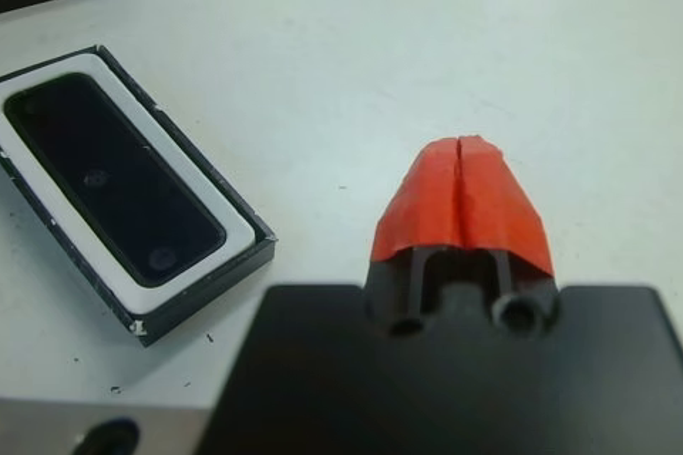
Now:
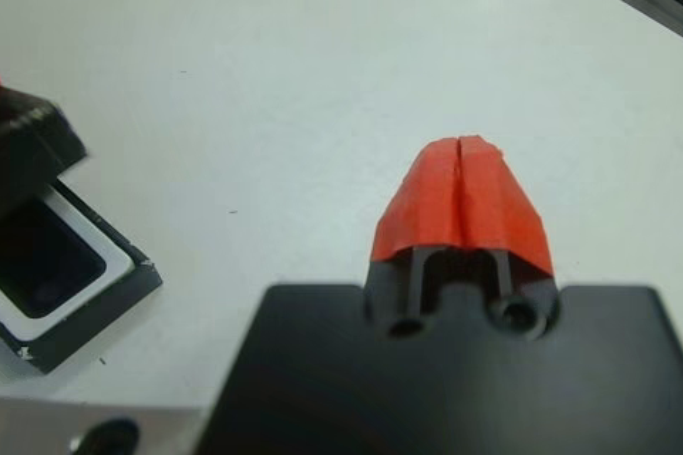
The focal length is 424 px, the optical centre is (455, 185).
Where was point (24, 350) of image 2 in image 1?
[138, 324]
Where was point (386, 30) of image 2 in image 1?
[487, 9]
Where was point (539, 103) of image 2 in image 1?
[635, 114]
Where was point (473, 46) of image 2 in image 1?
[571, 41]
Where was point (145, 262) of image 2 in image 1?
[270, 237]
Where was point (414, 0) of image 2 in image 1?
out of view
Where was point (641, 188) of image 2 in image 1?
out of view
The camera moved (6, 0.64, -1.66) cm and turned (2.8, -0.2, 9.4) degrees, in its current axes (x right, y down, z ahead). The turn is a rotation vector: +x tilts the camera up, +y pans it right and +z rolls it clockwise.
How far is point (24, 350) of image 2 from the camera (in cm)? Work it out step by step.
Match in image 1: (138, 324)
Lens distortion: too large to triangulate
Estimated depth ≈ 13.7 cm
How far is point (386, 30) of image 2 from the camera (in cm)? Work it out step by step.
Match in image 1: (487, 9)
Lens distortion: small
With the camera's turn undone = (487, 9) rotated by (-2.8, 0.2, -9.4) degrees = (461, 30)
Disparity in x = 461 − 386 = 75 px
Pixels from centre = 461 − 455 = 6 px
Depth = (focal length × move right − pixels from centre × move ahead) / disparity = (424 × 6 − 6 × (-1.66)) / 75 = (2544 − (-9.96)) / 75 = 2553.96 / 75 = 34.1 cm
